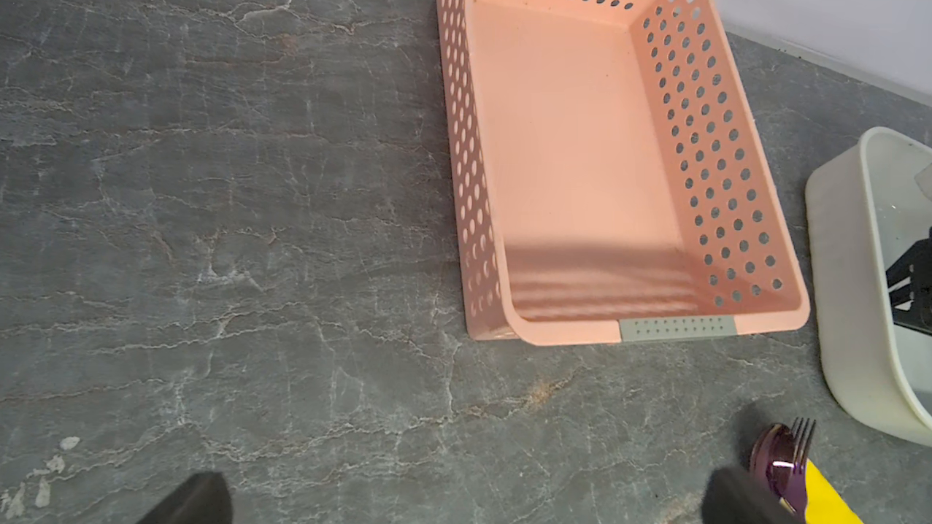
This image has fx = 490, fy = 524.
**If this photo were rotated 90 degrees clockwise, would the white tub at [839, 322] end up nearer the top or bottom?**
bottom

**Which of the gripper's sides, right or left, faces away from the spoon at [771, 466] from the wrist camera's view?**
left

**Is the part of the white tub at [839, 322] lost if only the left half of the frame is kept?**
yes

